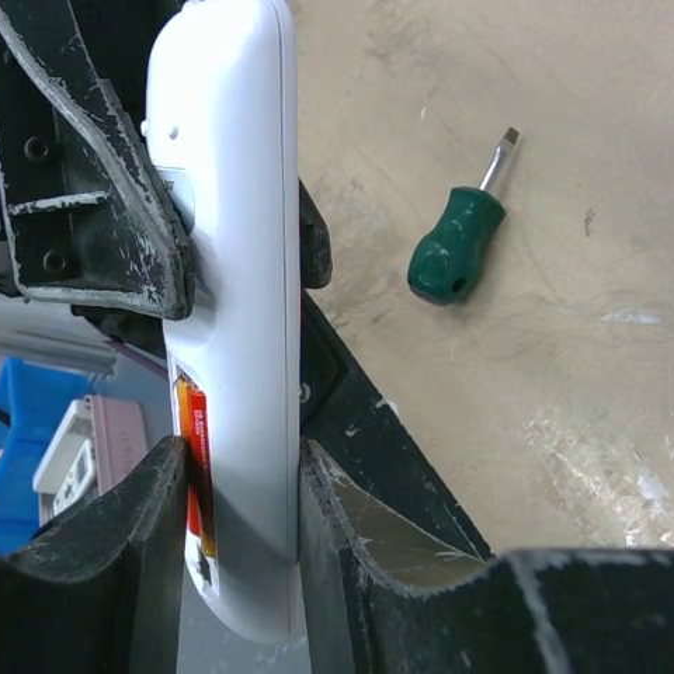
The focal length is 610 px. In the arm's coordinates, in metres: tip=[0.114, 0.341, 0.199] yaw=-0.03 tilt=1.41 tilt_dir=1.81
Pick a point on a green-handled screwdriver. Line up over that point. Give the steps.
Green-handled screwdriver: at (450, 252)
Where the gripper would land: (637, 516)
Error right in the image ≈ -0.040 m
Error up in the image ≈ 0.133 m
Image right, in the arm's axes = (cos(yaw), sin(yaw)) = (cos(-0.03), sin(-0.03)) = (1.000, -0.030)
Image up, in the arm's axes = (-sin(yaw), cos(yaw)) = (0.030, 1.000)
Move = error right · image right + error up · image up = -0.040 · (1.000, -0.030) + 0.133 · (0.030, 1.000) = (-0.036, 0.134) m
New position = tip + move = (0.114, 0.341) + (-0.036, 0.134) = (0.078, 0.475) m
Distance to move = √((-0.036)² + 0.134²) = 0.139 m
Lined up to begin with (within 0.02 m)? 0.139 ≥ 0.02, so no
